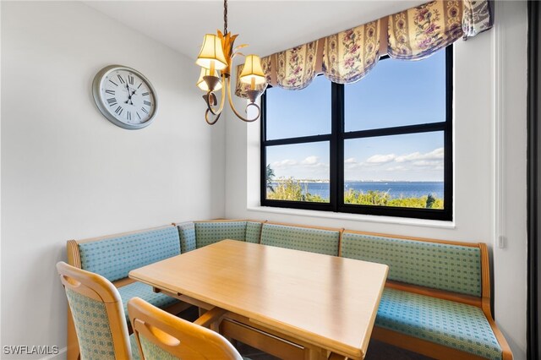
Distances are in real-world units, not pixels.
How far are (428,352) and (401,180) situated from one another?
140 cm

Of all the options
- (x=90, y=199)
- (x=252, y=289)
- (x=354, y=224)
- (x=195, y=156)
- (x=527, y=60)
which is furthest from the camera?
(x=195, y=156)

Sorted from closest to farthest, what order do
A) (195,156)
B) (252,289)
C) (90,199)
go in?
(252,289)
(90,199)
(195,156)

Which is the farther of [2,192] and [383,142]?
[383,142]

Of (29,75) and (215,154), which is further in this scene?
(215,154)

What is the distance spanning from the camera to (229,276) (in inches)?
50.4

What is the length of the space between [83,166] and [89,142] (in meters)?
0.20

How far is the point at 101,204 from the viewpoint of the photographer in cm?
191

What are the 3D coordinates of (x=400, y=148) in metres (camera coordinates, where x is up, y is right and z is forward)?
(0.31, 1.27, 2.23)

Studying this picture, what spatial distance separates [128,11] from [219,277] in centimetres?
225

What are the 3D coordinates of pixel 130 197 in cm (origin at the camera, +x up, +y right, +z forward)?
(-16, -128, 209)

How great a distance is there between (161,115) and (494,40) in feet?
9.01

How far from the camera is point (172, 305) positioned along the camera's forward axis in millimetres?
1781

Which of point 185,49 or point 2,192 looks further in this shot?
point 185,49

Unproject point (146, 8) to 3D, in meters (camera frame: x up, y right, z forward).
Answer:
(1.41, -1.02, 1.88)

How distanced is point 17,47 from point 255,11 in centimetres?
169

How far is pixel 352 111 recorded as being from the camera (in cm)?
248

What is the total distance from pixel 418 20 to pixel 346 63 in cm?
59

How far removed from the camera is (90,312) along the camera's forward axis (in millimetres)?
925

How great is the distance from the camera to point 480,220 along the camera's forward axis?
66.7 inches

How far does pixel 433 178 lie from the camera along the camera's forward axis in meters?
2.09

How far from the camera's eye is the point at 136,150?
84.0 inches

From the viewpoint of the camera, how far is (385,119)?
2.30 metres
